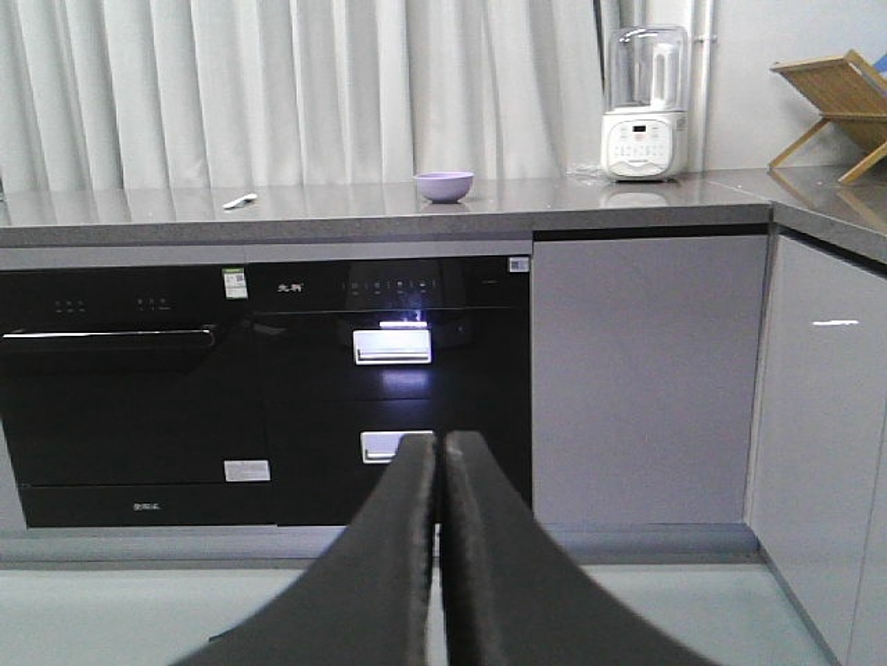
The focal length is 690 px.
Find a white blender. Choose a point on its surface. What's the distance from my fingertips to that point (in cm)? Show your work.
Where the fingertips would meet: at (442, 483), depth: about 12.0 cm
White blender: at (645, 118), depth: about 162.3 cm
Forward = object depth - fingertip depth = 162.3 - 12.0 = 150.3 cm
Right of the fingertips: about 47.7 cm
Down from the fingertips: about -48.3 cm
Straight-line distance = sqrt(forward^2 + right^2 + down^2) = sqrt(150.3^2 + 47.7^2 + (-48.3)^2) = 164.9 cm
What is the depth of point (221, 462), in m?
1.535
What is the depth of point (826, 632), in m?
1.149
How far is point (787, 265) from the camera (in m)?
1.262
